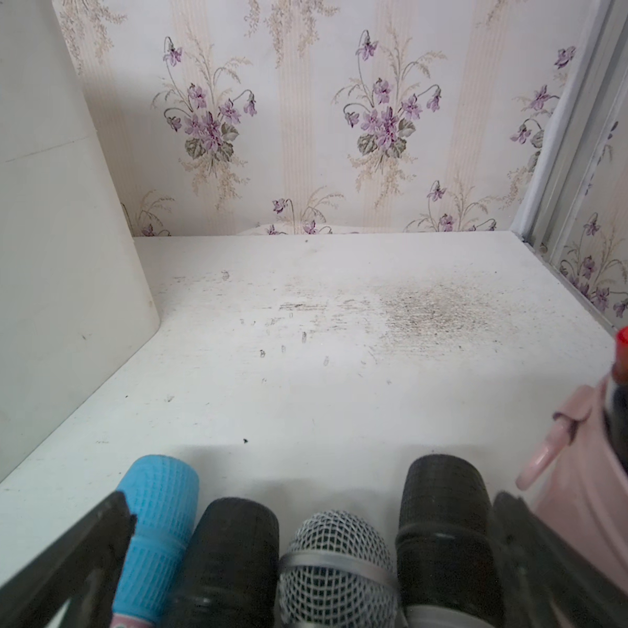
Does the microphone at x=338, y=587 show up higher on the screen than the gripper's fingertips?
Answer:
No.
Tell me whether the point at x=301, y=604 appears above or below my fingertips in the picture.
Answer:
Below.
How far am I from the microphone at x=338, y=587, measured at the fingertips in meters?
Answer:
About 0.060 m.
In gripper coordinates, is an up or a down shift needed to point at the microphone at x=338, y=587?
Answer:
Down.
